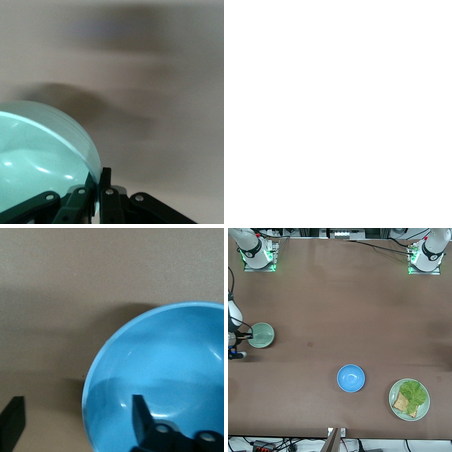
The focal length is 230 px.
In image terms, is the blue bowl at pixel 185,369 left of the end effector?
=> Nope
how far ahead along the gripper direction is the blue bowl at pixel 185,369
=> 2.3 centimetres ahead.
